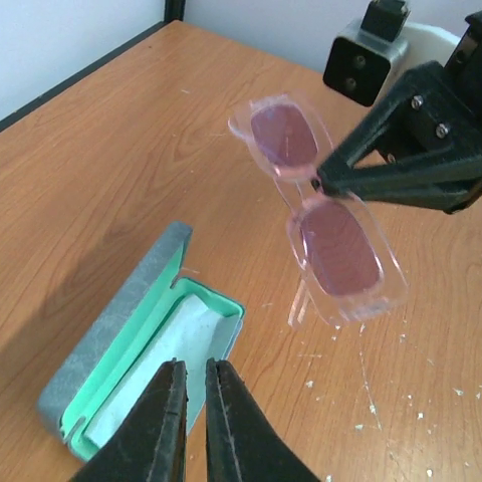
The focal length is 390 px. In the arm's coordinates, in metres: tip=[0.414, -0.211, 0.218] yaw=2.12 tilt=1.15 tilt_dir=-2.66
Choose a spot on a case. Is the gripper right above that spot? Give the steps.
Case: at (118, 335)
Spot straight below the gripper: below the image
Offset right in the image ~ -0.030 m
Offset up in the image ~ 0.074 m
Image right, in the arm's axes = (cos(yaw), sin(yaw)) = (cos(2.12), sin(2.12)) = (-0.522, 0.853)
Image up, in the arm's axes = (-sin(yaw), cos(yaw)) = (-0.853, -0.522)
Move = offset right * image right + offset up * image up = -0.030 * (-0.522, 0.853) + 0.074 * (-0.853, -0.522) = (-0.047, -0.064) m
New position = tip + move = (0.414, -0.211) + (-0.047, -0.064) = (0.367, -0.275) m
Length of the move = sqrt((-0.047)**2 + (-0.064)**2) = 0.079 m
Lined up (within 0.02 m)? 0.079 >= 0.02, so no
